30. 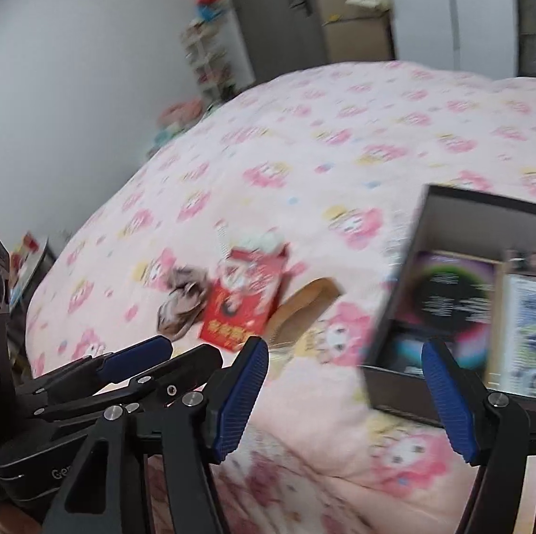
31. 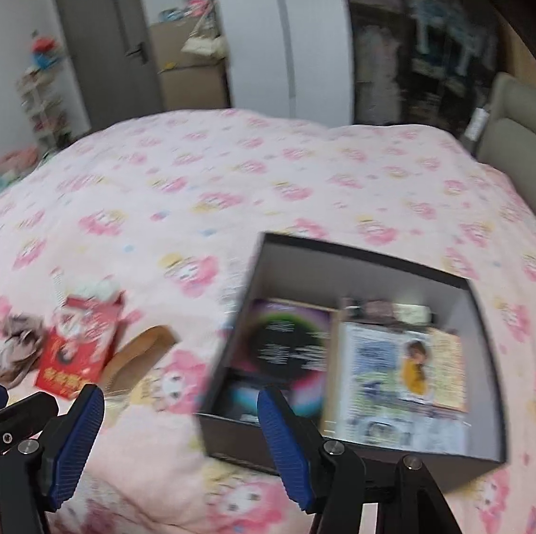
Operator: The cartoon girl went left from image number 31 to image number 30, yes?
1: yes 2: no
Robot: 2
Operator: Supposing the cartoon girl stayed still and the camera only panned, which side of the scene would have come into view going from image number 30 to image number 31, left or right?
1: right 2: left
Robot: 1
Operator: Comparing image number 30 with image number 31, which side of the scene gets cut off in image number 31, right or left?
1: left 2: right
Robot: 1
